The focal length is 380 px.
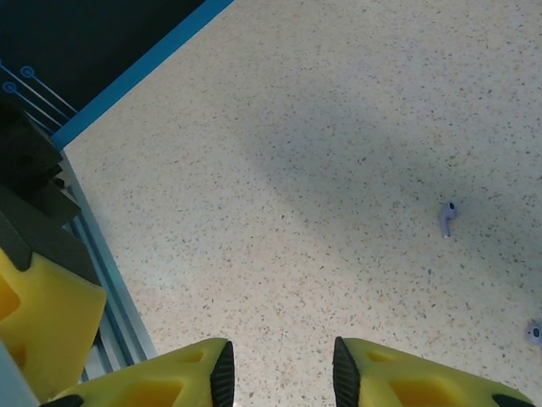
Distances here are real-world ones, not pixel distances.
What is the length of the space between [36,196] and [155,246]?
0.314 meters

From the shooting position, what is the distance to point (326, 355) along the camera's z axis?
1.056 ft

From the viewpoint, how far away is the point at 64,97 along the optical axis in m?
0.647

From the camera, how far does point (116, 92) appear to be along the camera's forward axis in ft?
2.097

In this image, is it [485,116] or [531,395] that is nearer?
[531,395]

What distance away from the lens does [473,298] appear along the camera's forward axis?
0.300 m

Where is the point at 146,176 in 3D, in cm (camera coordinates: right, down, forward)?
(-16.9, -3.7, 51.3)

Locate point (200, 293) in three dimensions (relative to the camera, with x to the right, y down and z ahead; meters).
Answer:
(-0.076, 0.096, 0.398)

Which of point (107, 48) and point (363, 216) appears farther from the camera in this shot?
point (107, 48)

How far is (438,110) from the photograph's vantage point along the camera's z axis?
39.1cm

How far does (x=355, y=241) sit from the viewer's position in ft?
1.182

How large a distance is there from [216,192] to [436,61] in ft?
0.959

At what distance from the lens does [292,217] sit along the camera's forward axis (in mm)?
399

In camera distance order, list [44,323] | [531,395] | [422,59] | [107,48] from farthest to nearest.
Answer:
[107,48]
[422,59]
[531,395]
[44,323]

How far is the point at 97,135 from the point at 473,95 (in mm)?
528

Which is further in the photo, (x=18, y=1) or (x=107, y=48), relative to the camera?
(x=107, y=48)

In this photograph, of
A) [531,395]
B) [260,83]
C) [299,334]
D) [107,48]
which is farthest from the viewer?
[107,48]

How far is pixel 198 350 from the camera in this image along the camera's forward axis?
0.080 metres

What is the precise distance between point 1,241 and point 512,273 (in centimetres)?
33.6

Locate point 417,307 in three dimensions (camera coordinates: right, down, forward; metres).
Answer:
(0.124, 0.088, 0.312)

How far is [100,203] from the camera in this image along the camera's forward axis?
0.522m

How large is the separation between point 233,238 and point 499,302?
0.258m

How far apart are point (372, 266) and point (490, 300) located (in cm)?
9.8
